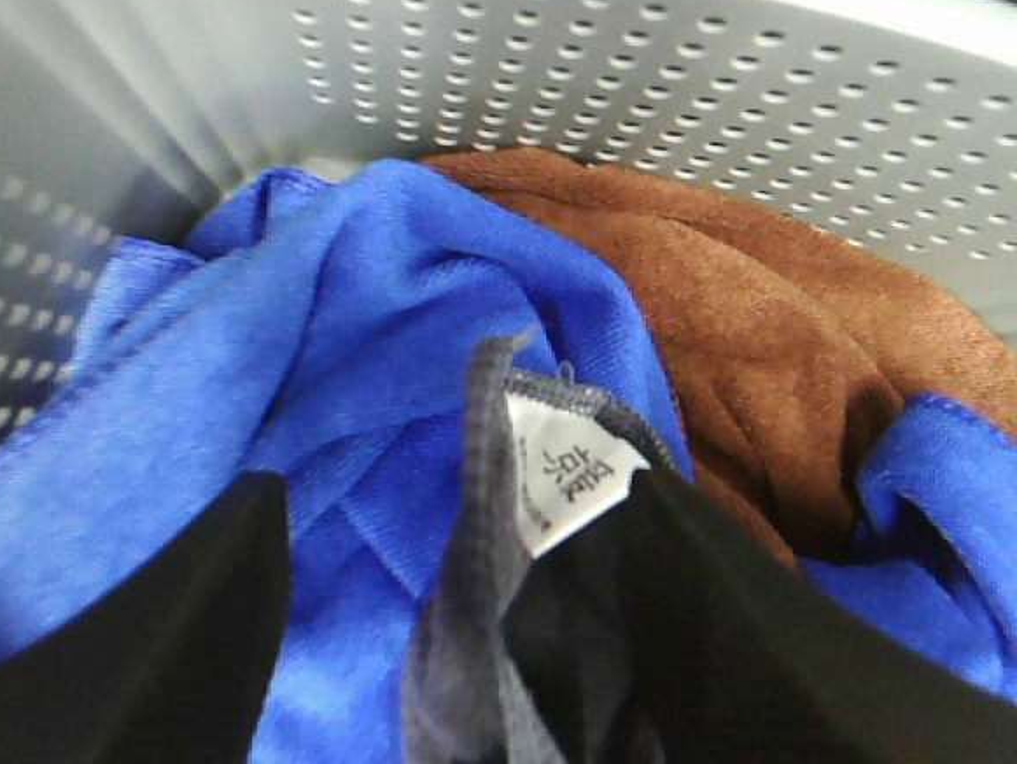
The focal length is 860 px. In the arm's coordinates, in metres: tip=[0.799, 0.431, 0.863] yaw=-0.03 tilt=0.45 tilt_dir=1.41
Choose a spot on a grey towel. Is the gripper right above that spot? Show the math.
Grey towel: at (455, 591)
Going straight down, the gripper lands at: (446, 517)
Error right in the image ≈ 0.001 m
Error up in the image ≈ -0.011 m
Image right, in the arm's axes = (cos(yaw), sin(yaw)) = (cos(-0.03), sin(-0.03)) = (1.000, -0.030)
Image up, in the arm's axes = (-sin(yaw), cos(yaw)) = (0.030, 1.000)
Move = error right · image right + error up · image up = 0.001 · (1.000, -0.030) + (-0.011) · (0.030, 1.000) = (0.001, -0.011) m
Target = tip + move = (0.799, 0.431) + (0.001, -0.011) = (0.800, 0.420) m
Length of the move = √(0.001² + (-0.011)²) = 0.011 m
Lined up (within 0.02 m)? 0.011 < 0.02, so yes
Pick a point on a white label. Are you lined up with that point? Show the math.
White label: at (568, 473)
Going straight down, the gripper lands at: (446, 517)
Error right in the image ≈ 0.022 m
Error up in the image ≈ 0.005 m
Image right, in the arm's axes = (cos(yaw), sin(yaw)) = (cos(-0.03), sin(-0.03)) = (1.000, -0.030)
Image up, in the arm's axes = (-sin(yaw), cos(yaw)) = (0.030, 1.000)
Move = error right · image right + error up · image up = 0.022 · (1.000, -0.030) + 0.005 · (0.030, 1.000) = (0.022, 0.004) m
Target = tip + move = (0.799, 0.431) + (0.022, 0.004) = (0.821, 0.435) m
Length of the move = √(0.022² + 0.004²) = 0.022 m
Lined up (within 0.02 m)? 0.022 ≥ 0.02, so no
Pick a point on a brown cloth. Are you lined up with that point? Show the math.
Brown cloth: at (736, 311)
Going straight down, the gripper lands at: (446, 517)
Error right in the image ≈ 0.078 m
Error up in the image ≈ 0.039 m
Image right, in the arm's axes = (cos(yaw), sin(yaw)) = (cos(-0.03), sin(-0.03)) = (1.000, -0.030)
Image up, in the arm's axes = (-sin(yaw), cos(yaw)) = (0.030, 1.000)
Move = error right · image right + error up · image up = 0.078 · (1.000, -0.030) + 0.039 · (0.030, 1.000) = (0.079, 0.037) m
Target = tip + move = (0.799, 0.431) + (0.079, 0.037) = (0.878, 0.468) m
Length of the move = √(0.079² + 0.037²) = 0.087 m
Lined up (within 0.02 m)? 0.087 ≥ 0.02, so no
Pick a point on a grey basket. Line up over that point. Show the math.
Grey basket: at (685, 81)
Going straight down, the gripper lands at: (446, 517)
Error right in the image ≈ 0.048 m
Error up in the image ≈ 0.080 m
Image right, in the arm's axes = (cos(yaw), sin(yaw)) = (cos(-0.03), sin(-0.03)) = (1.000, -0.030)
Image up, in the arm's axes = (-sin(yaw), cos(yaw)) = (0.030, 1.000)
Move = error right · image right + error up · image up = 0.048 · (1.000, -0.030) + 0.080 · (0.030, 1.000) = (0.050, 0.079) m
Target = tip + move = (0.799, 0.431) + (0.050, 0.079) = (0.849, 0.510) m
Length of the move = √(0.050² + 0.079²) = 0.093 m
Lined up already (within 0.02 m)? 0.093 ≥ 0.02, so no
